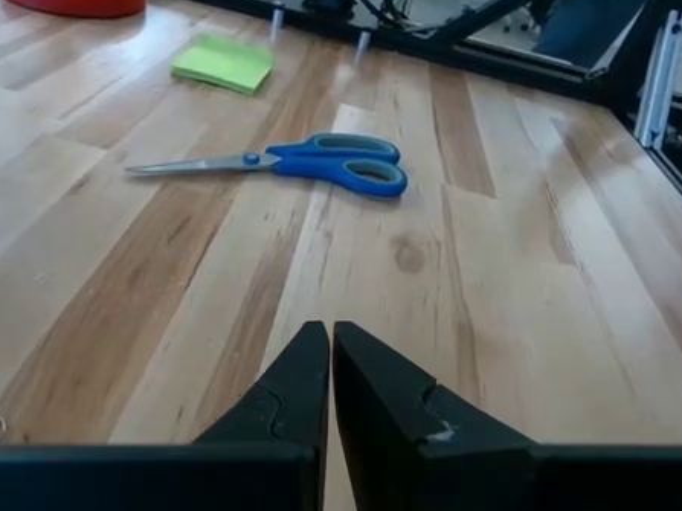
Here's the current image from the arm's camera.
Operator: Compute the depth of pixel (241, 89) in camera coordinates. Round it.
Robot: 42 cm
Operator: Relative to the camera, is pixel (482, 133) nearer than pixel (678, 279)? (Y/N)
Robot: N
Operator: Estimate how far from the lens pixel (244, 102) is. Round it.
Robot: 40 cm
